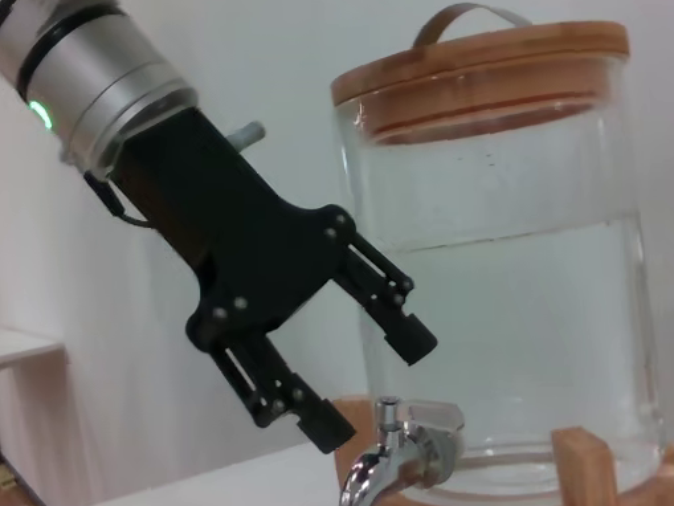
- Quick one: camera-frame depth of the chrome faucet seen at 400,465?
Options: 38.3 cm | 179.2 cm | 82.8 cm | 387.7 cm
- 38.3 cm
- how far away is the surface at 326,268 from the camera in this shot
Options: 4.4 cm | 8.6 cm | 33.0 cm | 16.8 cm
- 33.0 cm
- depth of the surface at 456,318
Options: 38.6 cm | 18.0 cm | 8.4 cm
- 38.6 cm
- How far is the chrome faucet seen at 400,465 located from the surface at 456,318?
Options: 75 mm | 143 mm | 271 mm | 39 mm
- 75 mm
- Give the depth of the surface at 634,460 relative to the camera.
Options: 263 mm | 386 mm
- 386 mm
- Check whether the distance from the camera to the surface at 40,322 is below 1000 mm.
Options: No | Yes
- No
